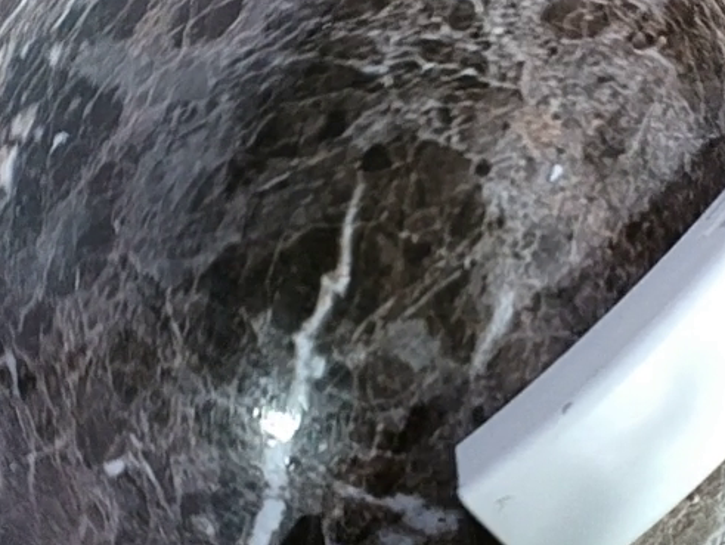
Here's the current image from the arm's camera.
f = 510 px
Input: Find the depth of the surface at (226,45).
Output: 4.0 in
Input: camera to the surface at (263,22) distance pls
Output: 3.9 in
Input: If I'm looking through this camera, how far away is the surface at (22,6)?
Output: 4.4 in
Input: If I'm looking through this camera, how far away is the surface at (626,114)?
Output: 3.5 in
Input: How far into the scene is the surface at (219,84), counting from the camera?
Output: 4.0 in
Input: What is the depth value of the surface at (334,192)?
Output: 3.9 in
